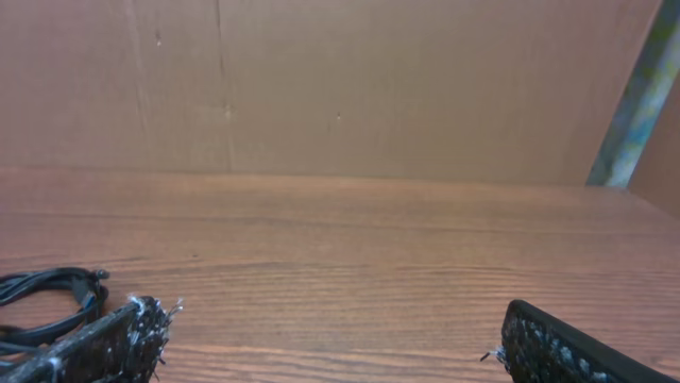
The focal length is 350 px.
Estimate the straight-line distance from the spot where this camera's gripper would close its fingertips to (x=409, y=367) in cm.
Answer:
23.3

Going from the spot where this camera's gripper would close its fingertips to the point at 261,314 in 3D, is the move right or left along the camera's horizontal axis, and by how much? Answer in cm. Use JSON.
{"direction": "left", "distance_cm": 7.3}

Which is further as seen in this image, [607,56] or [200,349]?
[607,56]

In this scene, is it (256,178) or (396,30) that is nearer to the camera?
(396,30)

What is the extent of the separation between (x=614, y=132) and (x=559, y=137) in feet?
0.321

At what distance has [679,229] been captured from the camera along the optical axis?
51.1 cm

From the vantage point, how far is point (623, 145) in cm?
61.8

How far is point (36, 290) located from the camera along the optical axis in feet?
1.146

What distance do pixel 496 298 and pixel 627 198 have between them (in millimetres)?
425

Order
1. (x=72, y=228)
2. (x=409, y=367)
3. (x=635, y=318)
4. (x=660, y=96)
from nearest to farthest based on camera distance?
(x=409, y=367), (x=635, y=318), (x=72, y=228), (x=660, y=96)

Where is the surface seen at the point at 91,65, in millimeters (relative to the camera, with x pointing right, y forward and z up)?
(-401, 558, 203)

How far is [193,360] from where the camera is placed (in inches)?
11.25

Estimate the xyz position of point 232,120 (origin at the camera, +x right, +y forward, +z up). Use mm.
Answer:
(-182, 598, 120)

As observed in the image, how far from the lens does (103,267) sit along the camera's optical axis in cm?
38.6

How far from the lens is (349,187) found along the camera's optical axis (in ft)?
1.959

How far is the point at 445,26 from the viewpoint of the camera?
1.754 feet

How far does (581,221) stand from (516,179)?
146 millimetres

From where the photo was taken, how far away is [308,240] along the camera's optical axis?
0.449 m

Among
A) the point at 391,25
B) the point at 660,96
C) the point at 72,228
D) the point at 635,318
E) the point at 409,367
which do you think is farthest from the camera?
the point at 660,96

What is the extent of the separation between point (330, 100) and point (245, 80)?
14.4cm

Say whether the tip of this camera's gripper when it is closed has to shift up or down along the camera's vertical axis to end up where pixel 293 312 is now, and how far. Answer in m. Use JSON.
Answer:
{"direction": "down", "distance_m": 0.085}

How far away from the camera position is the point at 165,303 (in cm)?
34.2

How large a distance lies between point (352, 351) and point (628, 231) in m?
0.466

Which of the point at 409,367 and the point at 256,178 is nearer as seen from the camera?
the point at 409,367

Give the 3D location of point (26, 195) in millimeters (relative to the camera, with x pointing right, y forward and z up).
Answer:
(-483, 530, -8)

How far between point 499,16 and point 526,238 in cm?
34.0

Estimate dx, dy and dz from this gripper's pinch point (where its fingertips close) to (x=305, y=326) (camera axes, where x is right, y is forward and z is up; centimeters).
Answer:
(-2.9, 22.9, -9.3)
